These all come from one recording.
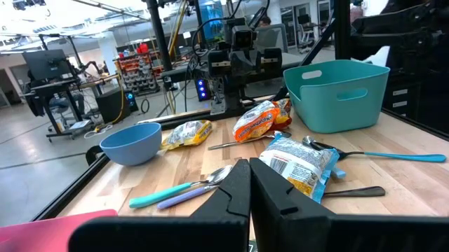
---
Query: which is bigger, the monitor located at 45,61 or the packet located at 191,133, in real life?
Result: the monitor
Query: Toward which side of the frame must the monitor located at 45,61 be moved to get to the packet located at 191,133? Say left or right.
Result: right
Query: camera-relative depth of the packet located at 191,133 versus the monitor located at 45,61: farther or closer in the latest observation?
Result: closer
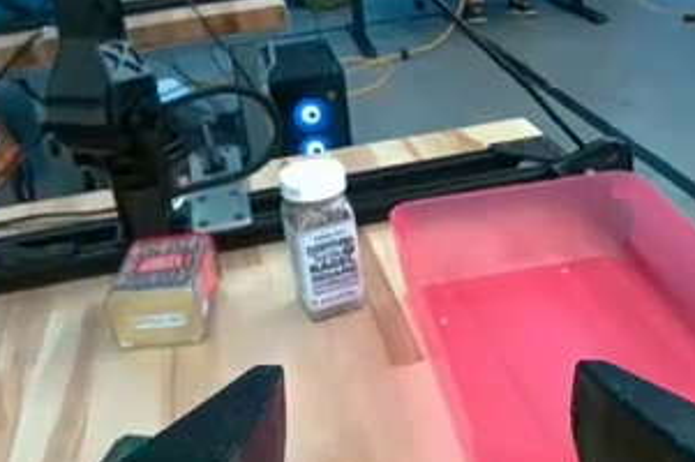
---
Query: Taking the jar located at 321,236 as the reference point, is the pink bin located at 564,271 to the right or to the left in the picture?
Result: right
